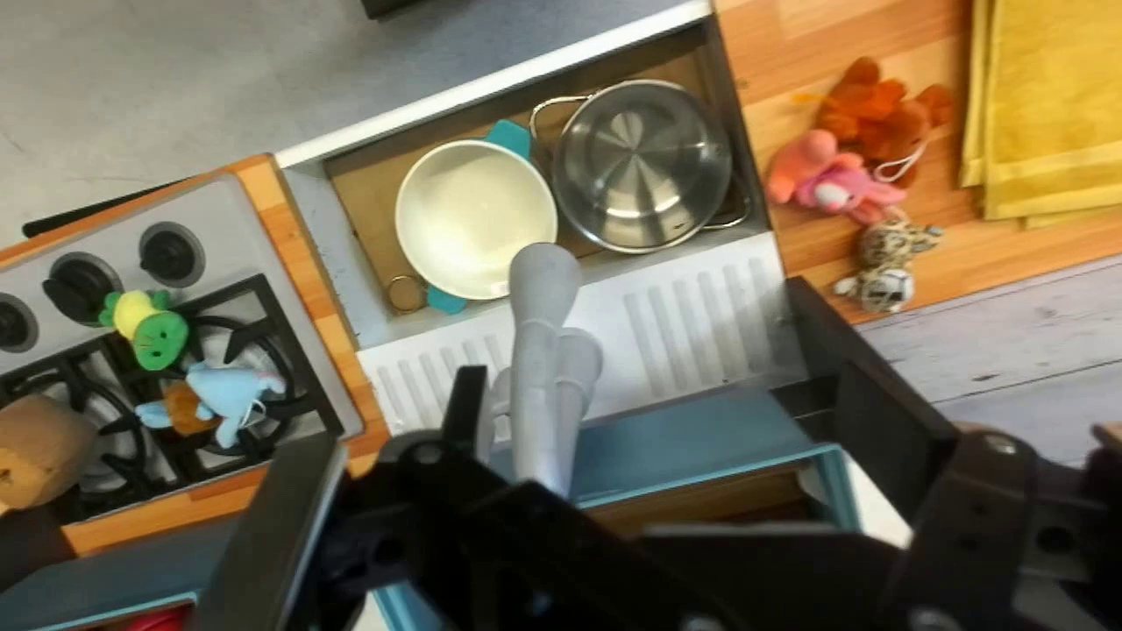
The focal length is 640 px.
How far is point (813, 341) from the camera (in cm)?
41.8
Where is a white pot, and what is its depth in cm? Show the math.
Pixel: (473, 219)
Endpoints: (404, 255), (547, 184)
Size in pixels = √((547 - 404)² + (255 - 184)²) = 160 px
Actual size ≈ 12.5 cm
Depth = focal length × actual size / size in pixels = 640 × 12.5 / 160 = 50.0 cm
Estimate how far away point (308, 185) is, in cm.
50.3
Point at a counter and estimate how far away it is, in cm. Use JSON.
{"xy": [779, 45], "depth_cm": 41.2}
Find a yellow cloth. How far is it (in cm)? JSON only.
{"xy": [1051, 104], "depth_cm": 37.7}
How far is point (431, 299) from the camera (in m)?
0.532
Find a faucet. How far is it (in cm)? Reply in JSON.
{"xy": [537, 376], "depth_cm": 28.4}
